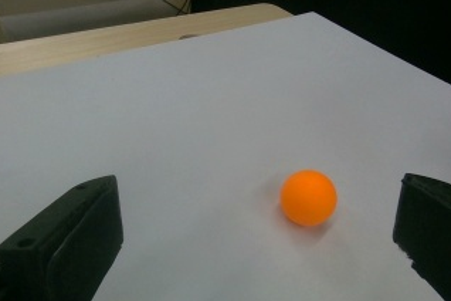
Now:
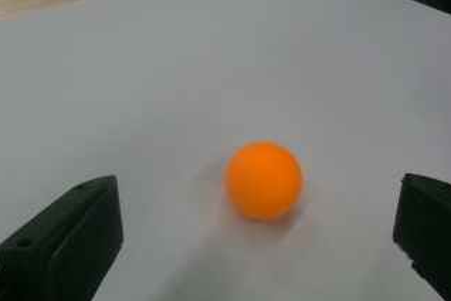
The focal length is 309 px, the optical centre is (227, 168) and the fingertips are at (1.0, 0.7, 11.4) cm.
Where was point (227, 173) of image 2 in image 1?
[283, 190]
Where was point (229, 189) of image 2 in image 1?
[283, 202]
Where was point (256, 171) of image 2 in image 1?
[306, 189]
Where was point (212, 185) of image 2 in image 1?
[265, 199]
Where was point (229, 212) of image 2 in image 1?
[278, 220]
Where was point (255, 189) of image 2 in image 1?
[305, 202]
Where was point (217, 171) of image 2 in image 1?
[269, 189]
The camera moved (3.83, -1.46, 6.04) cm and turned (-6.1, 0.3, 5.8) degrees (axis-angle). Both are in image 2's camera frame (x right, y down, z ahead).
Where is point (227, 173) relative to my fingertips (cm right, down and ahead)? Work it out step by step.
Match in image 1: (283, 190)
Lens distortion: small
Corrected for the turn = (283, 190) rotated by (6.1, -0.3, -5.8) degrees = (282, 151)
Parallax in x = 282 − 227 = 55 px
Pixels from centre = 282 − 227 = 55 px
Depth = (focal length × move right − pixels from centre × move ahead) / parallax = (309 × 3.83 − 55 × 6.04) / 55 = (1183.47 − 332.2) / 55 = 851.27 / 55 = 15.5 cm
Right of the camera = (x − centre x) × depth / focal length = (227 − 227) × 15.5 / 309 = 0.0 cm
Down from the camera = (y − centre y) × depth / focal length = (173 − 168) × 15.5 / 309 = 0.3 cm
From the fingertips = (right, down, depth) − fingertips = (0.0, 0.3, 15.5) − (1.0, 0.7, 11.4) = (-1.0, -0.4, 4.1) cm
Would closing now pinch that exact spot? no
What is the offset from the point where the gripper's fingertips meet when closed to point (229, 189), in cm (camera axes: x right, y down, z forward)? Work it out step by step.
Match in image 1: (283, 202)
Lens distortion: small
Corrected for the turn = (283, 202) rotated by (6.1, -0.3, -5.8) degrees = (283, 163)
Parallax in x = 283 − 229 = 54 px
Pixels from centre = 283 − 227 = 56 px
Depth = (focal length × move right − pixels from centre × move ahead) / parallax = (309 × 3.83 − 56 × 6.04) / 54 = (1183.47 − 338.24) / 54 = 845.23 / 54 = 15.7 cm
Right of the camera = (x − centre x) × depth / focal length = (229 − 227) × 15.7 / 309 = 0.1 cm
Down from the camera = (y − centre y) × depth / focal length = (189 − 168) × 15.7 / 309 = 1.1 cm
From the fingertips = (right, down, depth) − fingertips = (0.1, 1.1, 15.7) − (1.0, 0.7, 11.4) = (-0.9, 0.4, 4.3) cm
Would closing now pinch that exact spot? no
